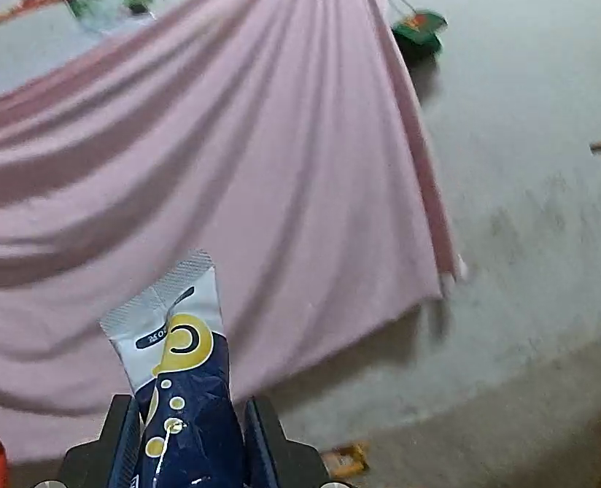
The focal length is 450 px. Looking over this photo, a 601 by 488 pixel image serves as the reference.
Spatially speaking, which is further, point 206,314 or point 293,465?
point 206,314

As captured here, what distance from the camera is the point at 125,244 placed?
39.37 inches

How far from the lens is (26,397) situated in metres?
0.884

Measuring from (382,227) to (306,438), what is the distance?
60.2 centimetres

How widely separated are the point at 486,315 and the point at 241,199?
2.636ft

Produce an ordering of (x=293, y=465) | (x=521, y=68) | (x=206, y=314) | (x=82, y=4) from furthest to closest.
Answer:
(x=521, y=68)
(x=82, y=4)
(x=206, y=314)
(x=293, y=465)

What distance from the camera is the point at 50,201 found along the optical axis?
952 mm

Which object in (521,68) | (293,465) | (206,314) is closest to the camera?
(293,465)

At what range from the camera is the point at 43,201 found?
0.950 meters

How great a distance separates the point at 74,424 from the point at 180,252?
1.650 ft

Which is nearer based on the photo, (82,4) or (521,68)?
(82,4)

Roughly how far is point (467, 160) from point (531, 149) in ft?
0.903

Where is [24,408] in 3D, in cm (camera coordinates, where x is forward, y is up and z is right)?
(88.5, -40.1, -65.9)

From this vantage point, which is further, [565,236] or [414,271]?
[565,236]

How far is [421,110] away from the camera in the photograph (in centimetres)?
120.1

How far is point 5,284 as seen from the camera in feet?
3.028

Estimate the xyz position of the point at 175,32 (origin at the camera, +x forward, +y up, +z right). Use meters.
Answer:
(1.013, 0.542, -0.283)

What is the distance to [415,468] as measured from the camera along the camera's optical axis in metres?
1.018

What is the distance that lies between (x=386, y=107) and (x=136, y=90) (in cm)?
61.8

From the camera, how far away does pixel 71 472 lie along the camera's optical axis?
0.239ft

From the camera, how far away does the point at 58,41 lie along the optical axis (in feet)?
3.215

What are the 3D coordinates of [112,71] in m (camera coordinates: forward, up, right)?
(0.974, 0.435, -0.433)

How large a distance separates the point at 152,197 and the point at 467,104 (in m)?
0.937
